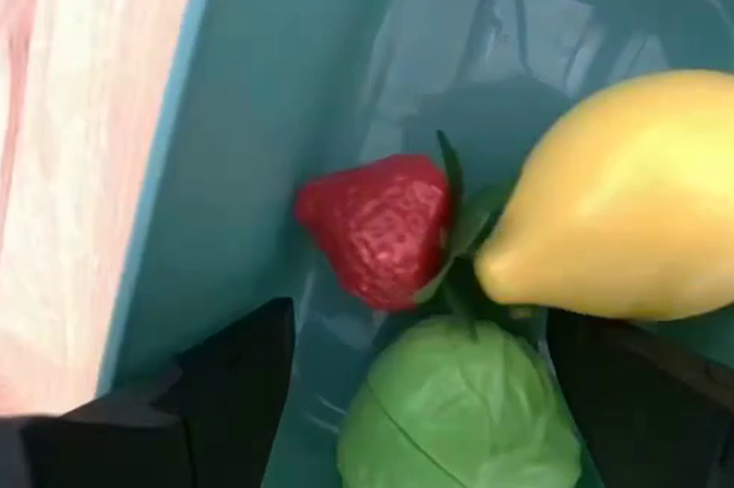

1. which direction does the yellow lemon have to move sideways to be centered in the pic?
left
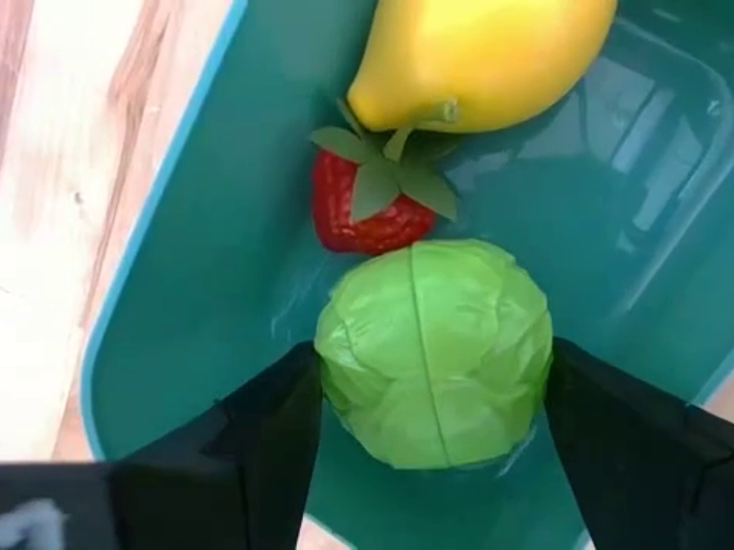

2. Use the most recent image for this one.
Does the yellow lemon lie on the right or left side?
right
